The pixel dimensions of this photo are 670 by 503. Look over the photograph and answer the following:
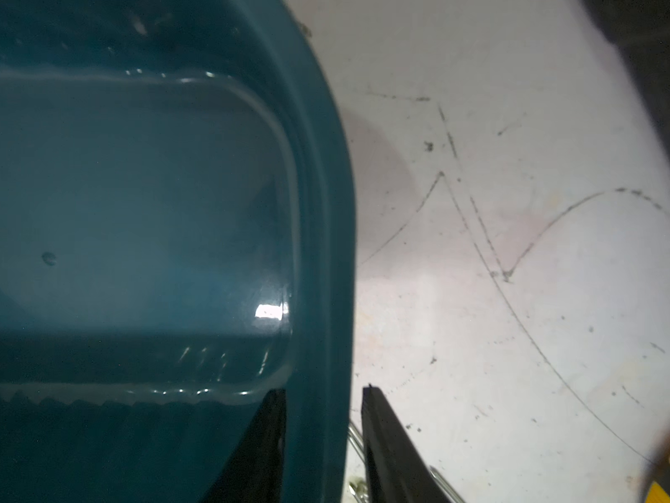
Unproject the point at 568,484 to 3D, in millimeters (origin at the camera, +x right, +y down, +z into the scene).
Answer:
(140, 131, 179)

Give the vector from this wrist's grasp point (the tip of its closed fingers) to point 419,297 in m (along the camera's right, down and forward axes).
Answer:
(0.042, -0.029, 0.034)

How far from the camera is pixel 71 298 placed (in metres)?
0.12

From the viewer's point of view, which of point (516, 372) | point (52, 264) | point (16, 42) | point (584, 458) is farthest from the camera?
point (584, 458)

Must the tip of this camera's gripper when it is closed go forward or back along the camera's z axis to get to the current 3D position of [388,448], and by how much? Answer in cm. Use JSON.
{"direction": "back", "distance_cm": 2.7}

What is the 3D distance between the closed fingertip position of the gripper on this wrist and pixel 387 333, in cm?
5.1

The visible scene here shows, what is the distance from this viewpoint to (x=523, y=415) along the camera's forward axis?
158mm

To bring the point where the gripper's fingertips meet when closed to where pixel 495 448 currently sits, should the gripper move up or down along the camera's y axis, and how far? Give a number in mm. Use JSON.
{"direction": "down", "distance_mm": 56}

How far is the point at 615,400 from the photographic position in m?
0.16

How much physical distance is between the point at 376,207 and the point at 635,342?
143mm

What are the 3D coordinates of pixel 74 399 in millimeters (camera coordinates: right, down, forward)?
(-131, 70, 138)

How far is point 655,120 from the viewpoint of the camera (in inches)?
4.07

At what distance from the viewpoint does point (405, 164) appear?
0.11m

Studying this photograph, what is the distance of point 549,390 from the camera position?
152 mm

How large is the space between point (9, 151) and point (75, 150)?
2.5cm

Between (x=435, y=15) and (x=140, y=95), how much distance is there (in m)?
0.10

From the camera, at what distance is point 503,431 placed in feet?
0.53

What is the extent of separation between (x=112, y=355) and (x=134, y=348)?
12 mm

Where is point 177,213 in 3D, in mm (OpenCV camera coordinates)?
(-64, -15, 111)

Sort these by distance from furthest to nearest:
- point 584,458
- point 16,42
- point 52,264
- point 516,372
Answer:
point 584,458 → point 516,372 → point 52,264 → point 16,42

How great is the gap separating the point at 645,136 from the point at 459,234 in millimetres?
72

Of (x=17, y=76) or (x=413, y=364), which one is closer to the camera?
(x=17, y=76)

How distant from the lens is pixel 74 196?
0.353 ft

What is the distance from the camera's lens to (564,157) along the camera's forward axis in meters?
0.11

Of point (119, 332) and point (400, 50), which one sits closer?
point (400, 50)

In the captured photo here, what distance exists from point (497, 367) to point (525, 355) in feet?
0.05

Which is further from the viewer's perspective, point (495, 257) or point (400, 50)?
point (495, 257)
